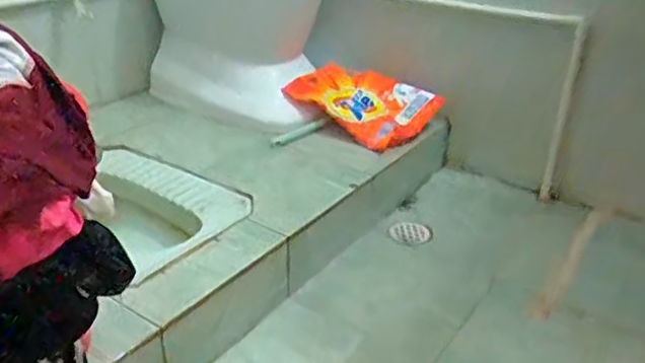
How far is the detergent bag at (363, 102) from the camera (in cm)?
139.8
